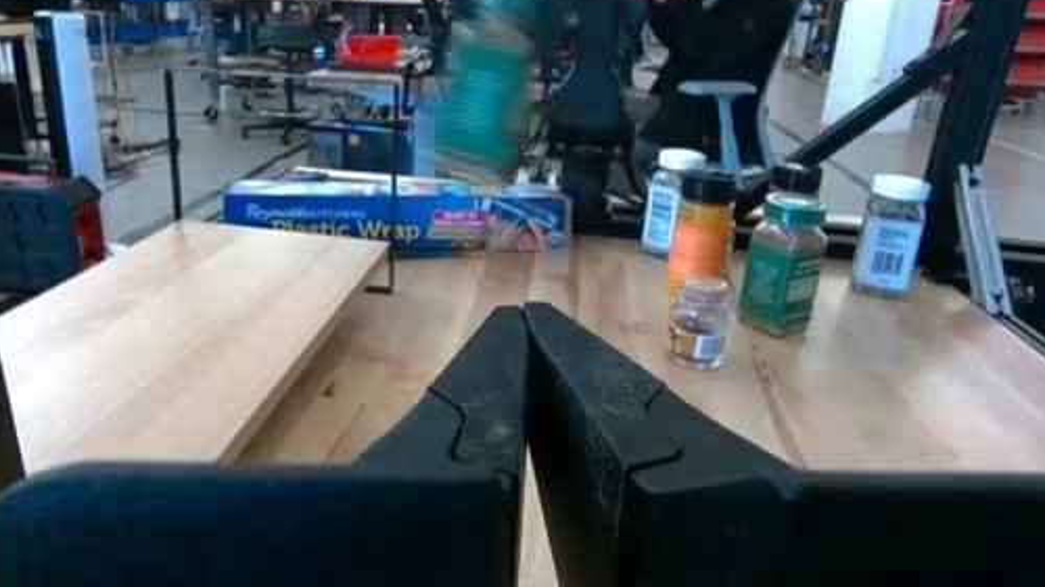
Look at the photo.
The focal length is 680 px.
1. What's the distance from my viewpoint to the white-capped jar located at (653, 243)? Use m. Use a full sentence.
The z-distance from the camera to the white-capped jar located at (653, 243) is 0.699 m.
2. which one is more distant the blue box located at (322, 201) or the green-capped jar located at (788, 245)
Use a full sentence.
Between the blue box located at (322, 201) and the green-capped jar located at (788, 245), the more distant from the lens is the blue box.
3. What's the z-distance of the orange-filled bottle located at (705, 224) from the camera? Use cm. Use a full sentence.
The camera is separated from the orange-filled bottle located at (705, 224) by 57.8 cm.
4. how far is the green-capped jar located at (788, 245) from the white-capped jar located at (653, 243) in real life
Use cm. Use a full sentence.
The distance of the white-capped jar located at (653, 243) from the green-capped jar located at (788, 245) is about 18.3 cm.
